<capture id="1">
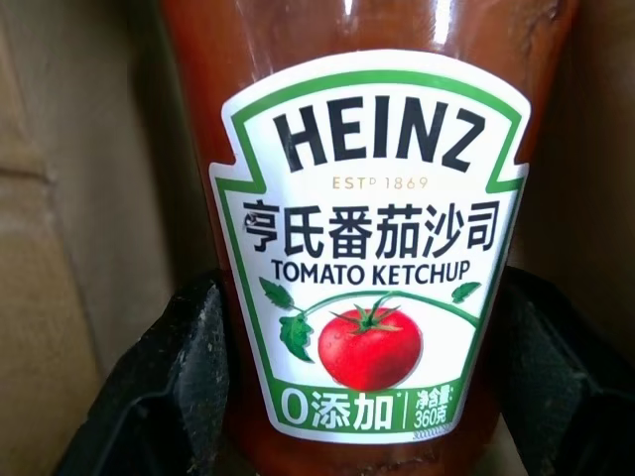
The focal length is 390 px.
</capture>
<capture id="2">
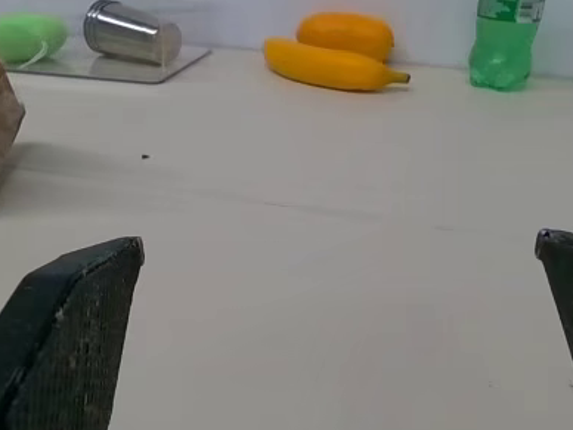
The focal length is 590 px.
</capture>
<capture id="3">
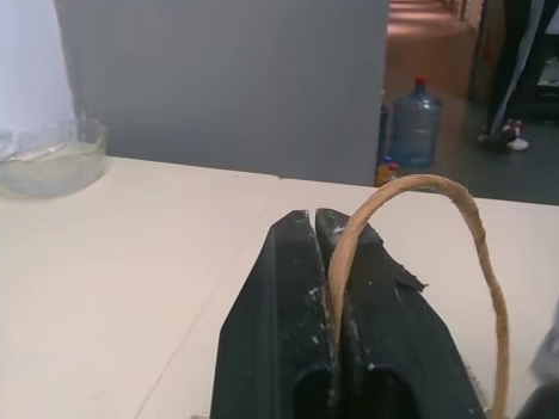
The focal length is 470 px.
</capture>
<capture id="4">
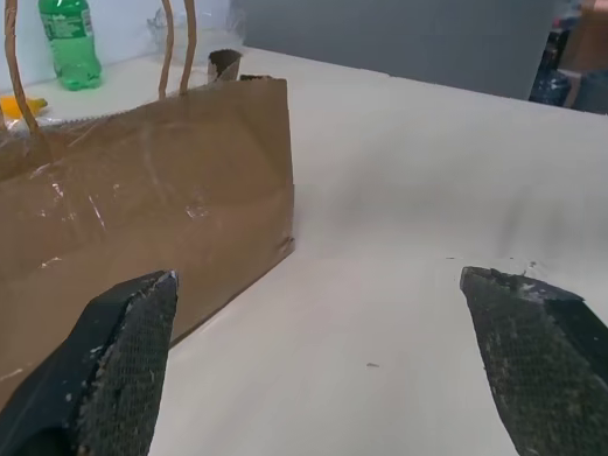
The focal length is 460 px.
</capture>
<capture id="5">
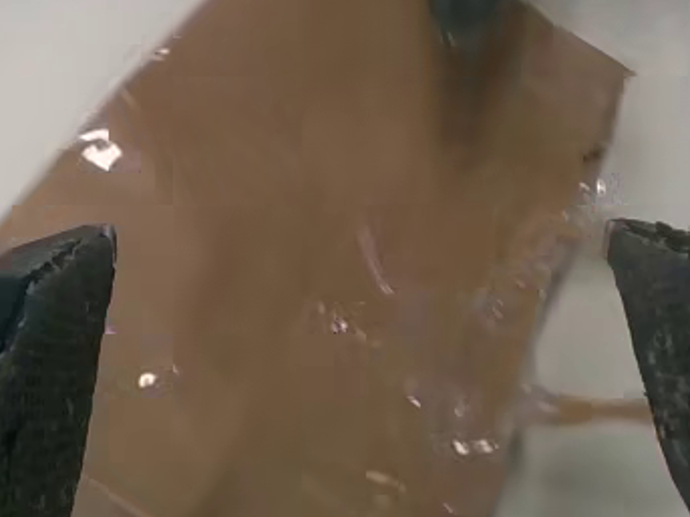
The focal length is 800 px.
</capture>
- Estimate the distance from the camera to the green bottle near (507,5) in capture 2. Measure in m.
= 0.553
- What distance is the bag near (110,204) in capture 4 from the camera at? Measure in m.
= 0.217
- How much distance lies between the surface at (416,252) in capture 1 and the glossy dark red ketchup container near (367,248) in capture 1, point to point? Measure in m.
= 0.008
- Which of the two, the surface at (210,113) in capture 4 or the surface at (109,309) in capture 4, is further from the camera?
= surface at (210,113) in capture 4
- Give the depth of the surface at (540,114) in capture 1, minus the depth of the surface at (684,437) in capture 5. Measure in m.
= -0.026
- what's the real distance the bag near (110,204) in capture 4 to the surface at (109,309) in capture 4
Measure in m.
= 0.157
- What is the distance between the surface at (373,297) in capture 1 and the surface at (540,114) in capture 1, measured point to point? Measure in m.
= 0.041
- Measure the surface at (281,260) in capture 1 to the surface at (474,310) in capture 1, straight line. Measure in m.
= 0.036
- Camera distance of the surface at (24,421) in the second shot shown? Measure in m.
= 0.061
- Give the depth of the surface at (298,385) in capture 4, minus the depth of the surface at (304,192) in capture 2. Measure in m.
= -0.126
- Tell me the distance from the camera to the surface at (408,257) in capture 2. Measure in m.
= 0.294
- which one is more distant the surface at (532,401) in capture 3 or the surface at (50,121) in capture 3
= surface at (50,121) in capture 3
